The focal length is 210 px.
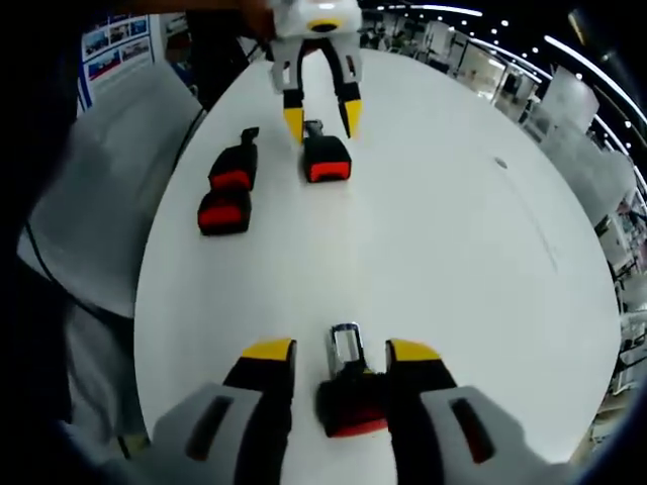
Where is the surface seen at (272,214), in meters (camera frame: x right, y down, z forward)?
(-0.058, -0.033, 0.209)

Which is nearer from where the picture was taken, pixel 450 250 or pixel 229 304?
pixel 229 304

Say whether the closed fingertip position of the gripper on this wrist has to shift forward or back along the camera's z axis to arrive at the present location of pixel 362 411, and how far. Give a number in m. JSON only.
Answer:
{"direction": "back", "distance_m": 0.023}

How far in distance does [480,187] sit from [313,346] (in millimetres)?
320

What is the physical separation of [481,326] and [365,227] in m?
0.156

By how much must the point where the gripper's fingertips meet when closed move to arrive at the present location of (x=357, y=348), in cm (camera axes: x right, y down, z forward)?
(1.7, 1.5, 2.5)

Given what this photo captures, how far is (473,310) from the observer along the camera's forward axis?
16.8 cm

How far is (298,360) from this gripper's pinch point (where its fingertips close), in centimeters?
4.0

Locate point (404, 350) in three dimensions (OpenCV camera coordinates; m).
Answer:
(0.035, 0.049, 0.088)

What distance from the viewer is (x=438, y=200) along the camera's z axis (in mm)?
236

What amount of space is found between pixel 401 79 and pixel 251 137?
0.645m

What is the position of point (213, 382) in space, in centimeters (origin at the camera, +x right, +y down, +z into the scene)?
(-9.2, 10.7, 12.6)

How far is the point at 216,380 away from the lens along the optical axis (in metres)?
0.127

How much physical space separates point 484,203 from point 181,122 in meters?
0.539

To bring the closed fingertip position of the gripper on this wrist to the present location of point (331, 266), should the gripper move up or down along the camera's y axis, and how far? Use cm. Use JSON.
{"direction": "up", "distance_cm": 4.5}

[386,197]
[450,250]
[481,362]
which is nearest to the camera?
[481,362]

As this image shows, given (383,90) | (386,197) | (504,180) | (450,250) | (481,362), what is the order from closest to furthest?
(481,362) < (450,250) < (386,197) < (504,180) < (383,90)

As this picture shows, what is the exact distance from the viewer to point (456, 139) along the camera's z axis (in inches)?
13.24

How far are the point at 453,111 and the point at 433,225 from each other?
487 mm

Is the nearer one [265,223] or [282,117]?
[265,223]

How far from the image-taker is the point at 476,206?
9.44 inches

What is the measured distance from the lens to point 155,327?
0.139m

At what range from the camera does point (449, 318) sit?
0.539 feet

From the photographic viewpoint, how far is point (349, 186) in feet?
0.771

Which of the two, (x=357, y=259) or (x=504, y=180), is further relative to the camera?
(x=504, y=180)

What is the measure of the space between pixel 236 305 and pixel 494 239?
0.299 m

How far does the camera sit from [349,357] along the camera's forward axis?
14.6 cm
